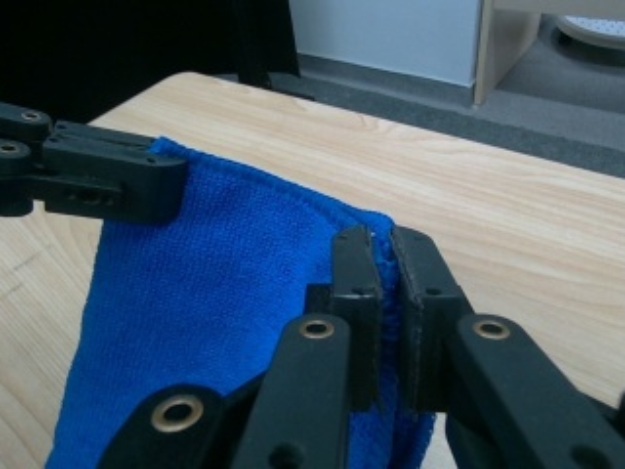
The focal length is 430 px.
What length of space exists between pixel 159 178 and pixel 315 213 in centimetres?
5.0

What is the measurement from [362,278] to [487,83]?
4.998 feet

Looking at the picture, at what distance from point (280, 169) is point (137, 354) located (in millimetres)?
240

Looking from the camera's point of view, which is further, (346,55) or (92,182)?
(346,55)

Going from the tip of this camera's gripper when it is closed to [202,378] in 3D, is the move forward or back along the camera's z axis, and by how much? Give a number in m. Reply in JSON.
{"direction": "forward", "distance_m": 0.032}

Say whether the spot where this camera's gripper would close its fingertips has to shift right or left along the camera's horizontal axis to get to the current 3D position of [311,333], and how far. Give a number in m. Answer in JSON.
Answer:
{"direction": "left", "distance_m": 0.017}

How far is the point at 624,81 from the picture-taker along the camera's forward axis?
1356 millimetres

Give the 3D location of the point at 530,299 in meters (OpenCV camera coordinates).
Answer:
(0.127, 0.038, 0.238)

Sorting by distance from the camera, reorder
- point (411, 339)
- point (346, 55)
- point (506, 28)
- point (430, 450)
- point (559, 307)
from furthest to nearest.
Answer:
point (346, 55) → point (506, 28) → point (559, 307) → point (430, 450) → point (411, 339)

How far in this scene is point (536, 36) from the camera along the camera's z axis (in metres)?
1.652

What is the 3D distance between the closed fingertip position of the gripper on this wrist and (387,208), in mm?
206

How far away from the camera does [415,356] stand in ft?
0.247

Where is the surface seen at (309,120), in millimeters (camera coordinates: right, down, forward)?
(-2, -111, 414)

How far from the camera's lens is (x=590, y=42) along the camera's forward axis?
1.449 meters

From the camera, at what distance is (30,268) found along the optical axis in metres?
0.331

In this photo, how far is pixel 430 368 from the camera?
75 mm

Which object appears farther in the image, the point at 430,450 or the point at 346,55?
the point at 346,55

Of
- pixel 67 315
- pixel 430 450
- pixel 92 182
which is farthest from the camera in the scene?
pixel 67 315

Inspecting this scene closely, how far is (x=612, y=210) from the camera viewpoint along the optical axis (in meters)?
0.273

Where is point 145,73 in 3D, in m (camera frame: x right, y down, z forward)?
(-0.495, -0.481, 1.295)

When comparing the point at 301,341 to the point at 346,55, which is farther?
the point at 346,55

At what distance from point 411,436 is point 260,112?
0.397 meters

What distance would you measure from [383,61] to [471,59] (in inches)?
12.70

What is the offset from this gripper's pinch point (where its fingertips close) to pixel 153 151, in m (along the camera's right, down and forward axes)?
(-0.068, -0.034, 0.031)

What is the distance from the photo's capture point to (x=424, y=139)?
0.362m

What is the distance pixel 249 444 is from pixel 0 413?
273mm

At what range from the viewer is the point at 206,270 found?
0.150 meters
